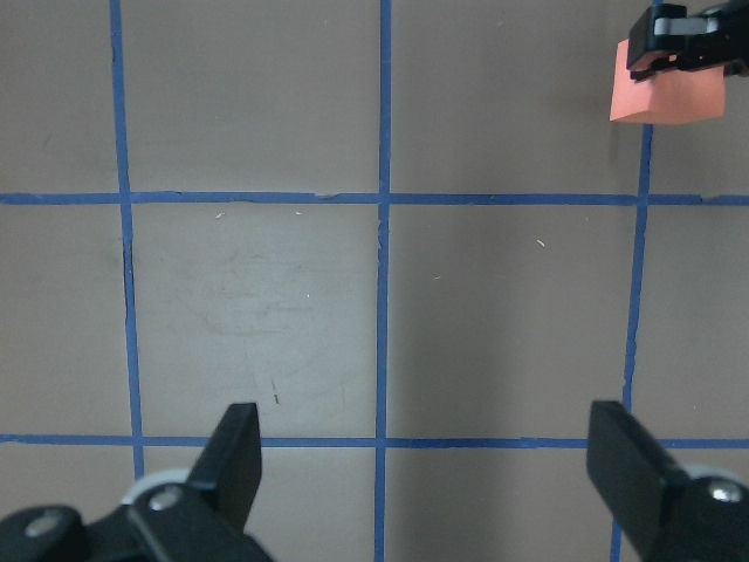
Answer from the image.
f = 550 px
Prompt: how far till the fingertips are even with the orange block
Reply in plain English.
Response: The orange block is 10.5 inches ahead.

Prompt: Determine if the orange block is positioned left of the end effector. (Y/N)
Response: N

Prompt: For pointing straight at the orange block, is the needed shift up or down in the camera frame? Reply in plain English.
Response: Direction: up.

